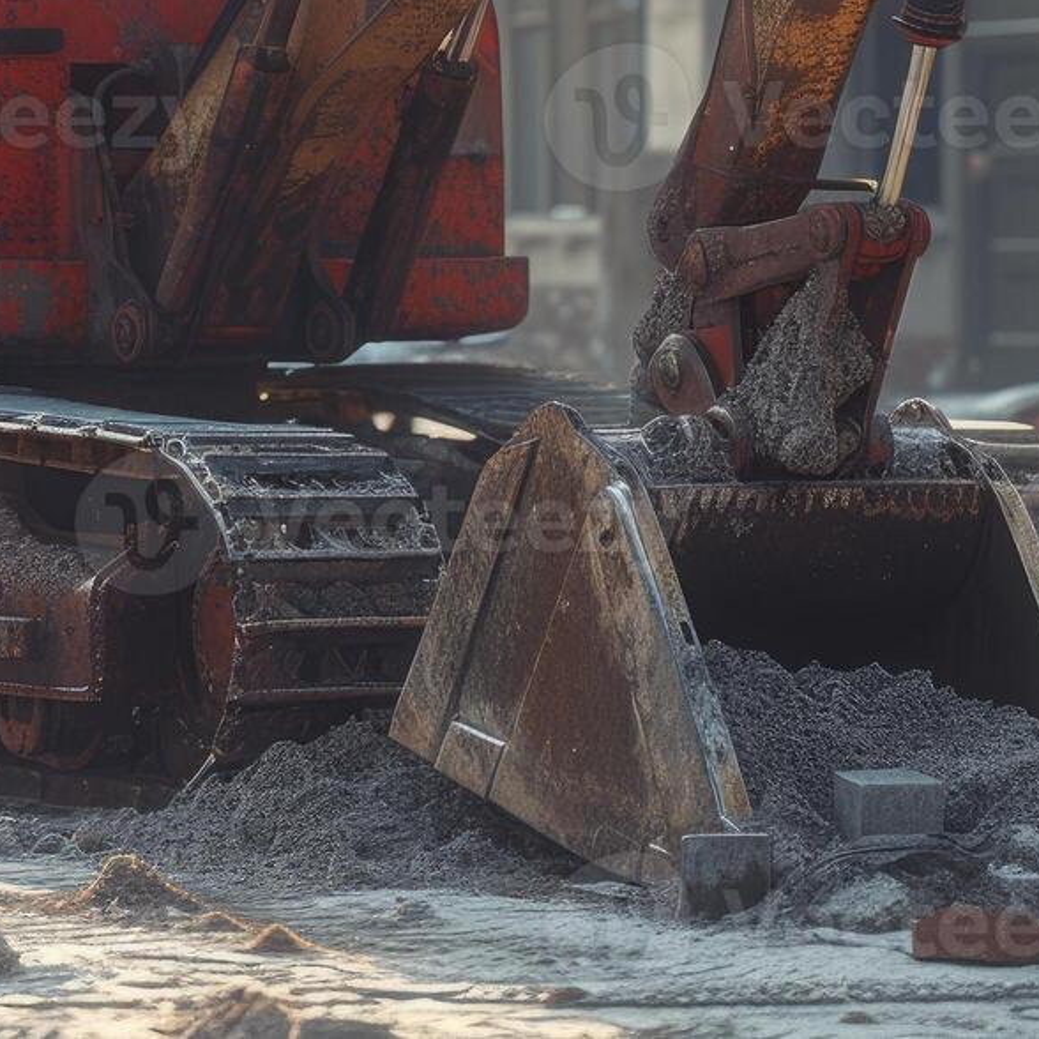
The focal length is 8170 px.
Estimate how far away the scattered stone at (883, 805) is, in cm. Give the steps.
Opposite edges: (833, 806), (945, 802)
Actual size ~ 22.3 cm
Size in pixels = sqrt((945 - 833)**2 + (806 - 802)**2) = 112 px
Distance from the camera = focal length * actual size / size in pixels = 8170 * 22.3 / 112 = 1626.7 cm
